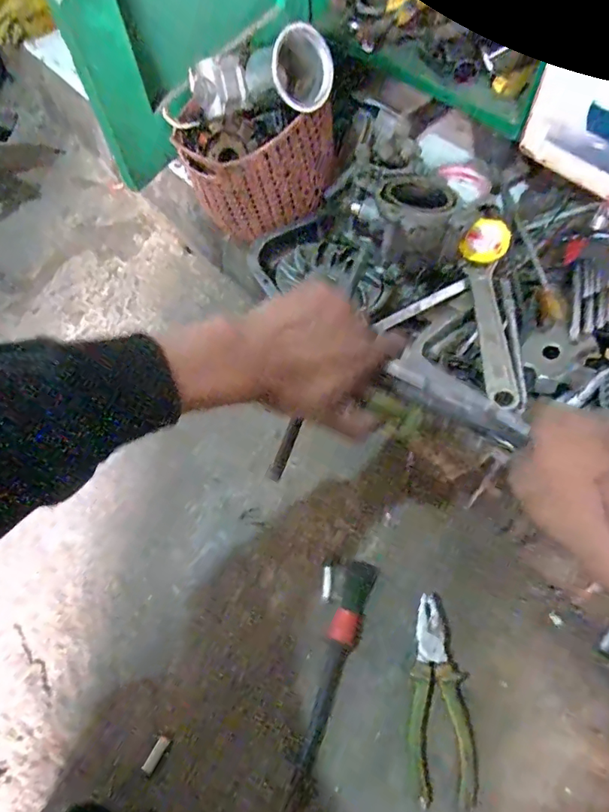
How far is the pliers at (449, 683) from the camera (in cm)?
45.0
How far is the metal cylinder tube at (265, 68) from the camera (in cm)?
49.8
